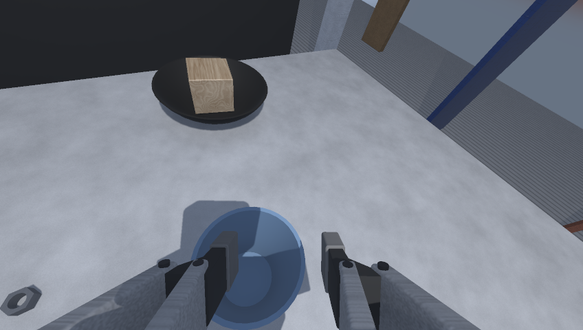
The distance from the camera to the spot at (447, 113) comes out to 154.2 cm.
The bowl at (181, 98) lies at roughly 32.1 cm from the camera.
The nut at (15, 298) has a depth from the camera of 16.0 cm.
The camera is separated from the spot at (463, 282) by 24.4 cm.
